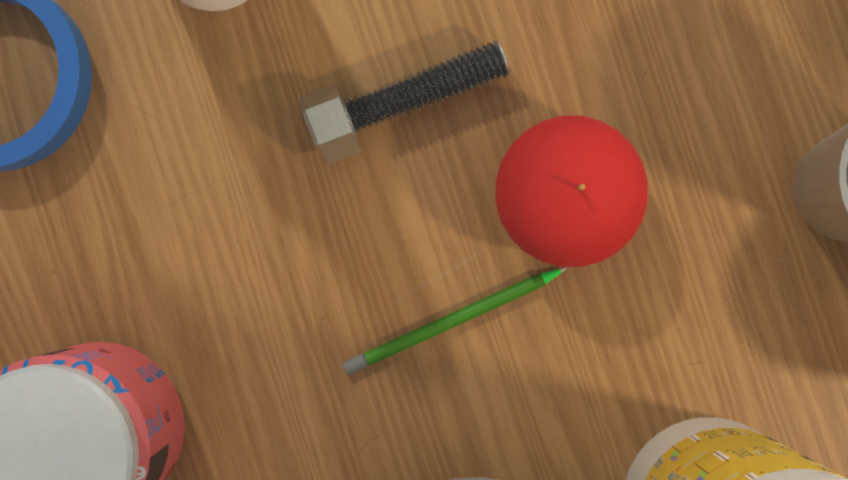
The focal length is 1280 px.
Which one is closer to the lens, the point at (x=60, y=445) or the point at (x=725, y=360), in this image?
the point at (x=60, y=445)
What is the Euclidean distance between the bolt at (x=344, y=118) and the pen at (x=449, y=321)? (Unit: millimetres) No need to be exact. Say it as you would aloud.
one hundred fourteen millimetres
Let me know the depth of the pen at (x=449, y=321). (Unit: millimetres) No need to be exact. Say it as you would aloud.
six hundred forty-one millimetres
